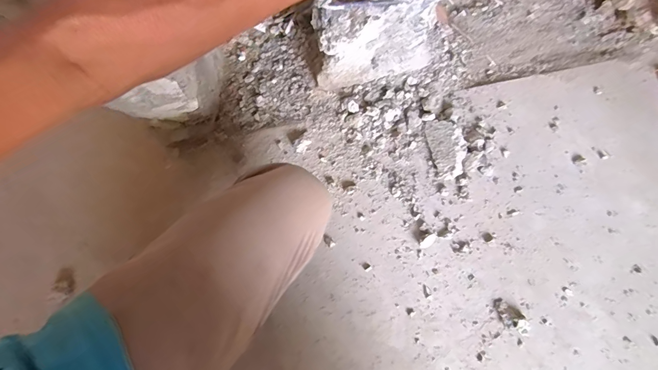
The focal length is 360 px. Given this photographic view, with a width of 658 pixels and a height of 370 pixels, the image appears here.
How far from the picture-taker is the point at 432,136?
649 millimetres

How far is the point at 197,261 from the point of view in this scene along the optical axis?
0.39 meters

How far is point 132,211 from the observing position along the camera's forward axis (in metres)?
0.66

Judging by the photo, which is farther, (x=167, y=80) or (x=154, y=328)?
(x=167, y=80)

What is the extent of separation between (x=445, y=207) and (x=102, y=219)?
0.62 m

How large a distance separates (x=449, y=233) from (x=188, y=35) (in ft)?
1.68

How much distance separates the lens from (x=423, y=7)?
0.51m

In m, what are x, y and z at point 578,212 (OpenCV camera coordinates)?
(0.435, 0.048, 0.630)

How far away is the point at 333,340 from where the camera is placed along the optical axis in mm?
597

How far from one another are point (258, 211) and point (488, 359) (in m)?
0.46

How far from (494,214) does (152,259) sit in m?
0.54

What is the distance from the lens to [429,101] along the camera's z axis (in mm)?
659

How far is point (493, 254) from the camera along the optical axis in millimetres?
622

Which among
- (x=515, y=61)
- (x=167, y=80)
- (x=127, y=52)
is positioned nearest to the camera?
(x=127, y=52)

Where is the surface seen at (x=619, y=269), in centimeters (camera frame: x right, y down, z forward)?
(48.9, 14.3, 60.9)

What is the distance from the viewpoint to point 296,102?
26.67 inches

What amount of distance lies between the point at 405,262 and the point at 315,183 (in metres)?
0.25

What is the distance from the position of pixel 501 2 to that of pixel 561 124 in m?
0.27

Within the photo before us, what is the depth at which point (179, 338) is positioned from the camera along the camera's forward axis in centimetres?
36.6

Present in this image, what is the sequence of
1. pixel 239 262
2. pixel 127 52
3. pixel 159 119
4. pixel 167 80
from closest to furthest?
pixel 127 52 < pixel 239 262 < pixel 167 80 < pixel 159 119

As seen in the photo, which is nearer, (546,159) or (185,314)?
(185,314)

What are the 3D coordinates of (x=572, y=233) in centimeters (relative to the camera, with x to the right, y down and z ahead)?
(41.8, 8.3, 62.3)

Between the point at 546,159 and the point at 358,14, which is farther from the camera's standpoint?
the point at 546,159
